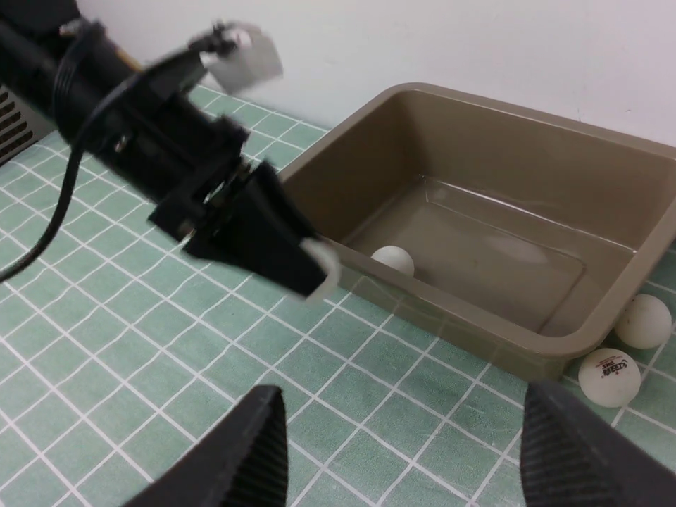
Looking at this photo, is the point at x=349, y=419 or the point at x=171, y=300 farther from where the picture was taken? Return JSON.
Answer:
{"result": "point at x=171, y=300"}
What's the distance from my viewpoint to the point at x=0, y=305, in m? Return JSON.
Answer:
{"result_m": 0.644}
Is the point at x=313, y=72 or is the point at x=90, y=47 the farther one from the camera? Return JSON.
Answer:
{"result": "point at x=313, y=72"}
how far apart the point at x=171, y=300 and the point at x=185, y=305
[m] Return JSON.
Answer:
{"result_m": 0.017}
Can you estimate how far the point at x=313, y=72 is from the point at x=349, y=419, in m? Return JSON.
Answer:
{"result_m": 0.421}
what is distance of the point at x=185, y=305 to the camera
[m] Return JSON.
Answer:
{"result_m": 0.595}
